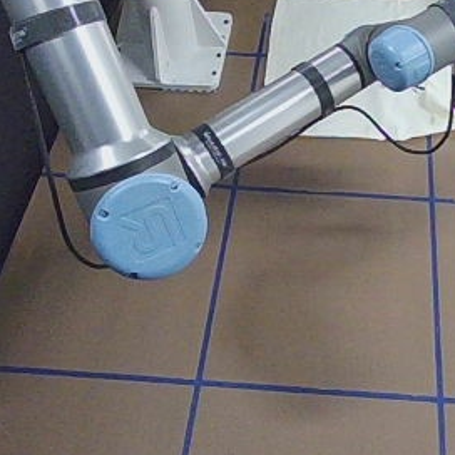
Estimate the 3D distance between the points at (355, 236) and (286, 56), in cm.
52.6
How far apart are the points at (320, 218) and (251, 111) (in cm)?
43.8
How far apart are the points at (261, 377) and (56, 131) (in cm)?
73.2
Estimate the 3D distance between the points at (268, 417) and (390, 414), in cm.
19.6
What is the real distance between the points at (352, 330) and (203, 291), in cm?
27.8
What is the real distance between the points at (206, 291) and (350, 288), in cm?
26.1
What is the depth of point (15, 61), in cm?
122.2
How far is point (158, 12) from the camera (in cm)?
132.3
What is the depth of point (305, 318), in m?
1.088
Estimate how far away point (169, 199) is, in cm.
62.4
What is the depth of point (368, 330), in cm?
107.3
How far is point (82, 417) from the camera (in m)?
0.987
